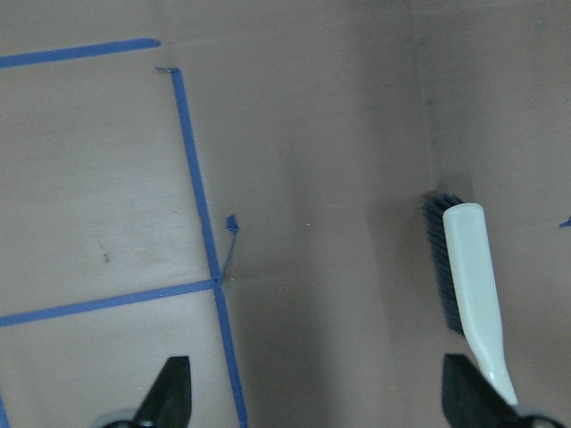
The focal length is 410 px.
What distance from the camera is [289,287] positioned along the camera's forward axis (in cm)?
42.9

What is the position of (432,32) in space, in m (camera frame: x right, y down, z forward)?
(0.145, -0.184, 0.415)

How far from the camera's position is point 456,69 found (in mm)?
422

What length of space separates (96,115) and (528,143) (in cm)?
43.9

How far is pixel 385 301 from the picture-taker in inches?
17.36

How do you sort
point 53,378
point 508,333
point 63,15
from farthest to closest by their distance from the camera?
point 508,333 > point 53,378 > point 63,15

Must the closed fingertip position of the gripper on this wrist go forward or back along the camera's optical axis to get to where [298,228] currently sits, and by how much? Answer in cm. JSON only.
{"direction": "forward", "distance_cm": 26.3}

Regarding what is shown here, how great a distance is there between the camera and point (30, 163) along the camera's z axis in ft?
1.284

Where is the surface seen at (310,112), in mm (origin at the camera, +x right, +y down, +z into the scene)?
(23, -103, 412)

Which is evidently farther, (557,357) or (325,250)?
(557,357)

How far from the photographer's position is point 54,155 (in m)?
0.393

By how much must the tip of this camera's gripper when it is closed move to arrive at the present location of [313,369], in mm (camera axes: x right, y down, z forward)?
(15, 107, 281)

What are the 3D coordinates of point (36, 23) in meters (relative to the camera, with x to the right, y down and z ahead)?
(-0.231, -0.177, 0.378)

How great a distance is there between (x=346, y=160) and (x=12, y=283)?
350mm

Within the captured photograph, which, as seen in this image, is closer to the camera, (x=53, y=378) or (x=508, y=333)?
(x=53, y=378)

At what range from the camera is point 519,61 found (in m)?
0.427

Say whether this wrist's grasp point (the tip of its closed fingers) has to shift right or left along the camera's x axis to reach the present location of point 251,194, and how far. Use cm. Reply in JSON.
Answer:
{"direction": "left", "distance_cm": 4.9}

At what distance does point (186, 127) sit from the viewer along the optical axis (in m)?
0.402

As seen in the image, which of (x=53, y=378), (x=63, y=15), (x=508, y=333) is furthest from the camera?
(x=508, y=333)

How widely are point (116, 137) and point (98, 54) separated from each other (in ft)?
0.255

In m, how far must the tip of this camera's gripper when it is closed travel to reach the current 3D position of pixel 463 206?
0.271

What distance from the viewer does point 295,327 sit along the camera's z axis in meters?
0.435

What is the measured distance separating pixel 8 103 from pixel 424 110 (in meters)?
0.401

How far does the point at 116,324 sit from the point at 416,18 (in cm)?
42.9

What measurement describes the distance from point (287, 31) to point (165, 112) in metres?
0.142

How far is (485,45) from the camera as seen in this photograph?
0.422 meters
